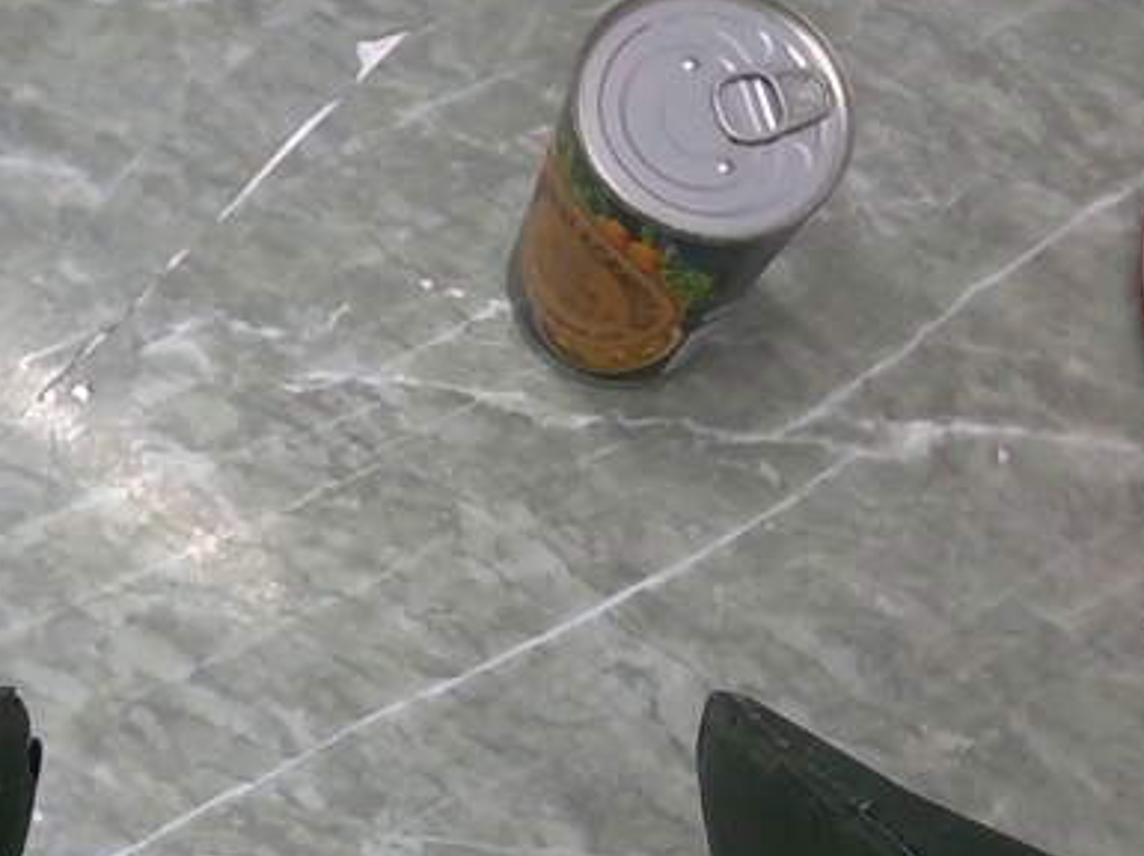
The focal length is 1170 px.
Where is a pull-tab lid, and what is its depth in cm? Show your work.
Pixel: (676, 179)
Edges: (574, 109), (845, 109)
Apparent span = 845 - 574 = 271 px
Real span: about 7.1 cm
Depth = focal length * real span / apparent span = 1170 * 7.1 / 271 = 30.7 cm
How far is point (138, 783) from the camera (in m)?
0.361
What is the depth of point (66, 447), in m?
0.380
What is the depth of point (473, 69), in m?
0.416
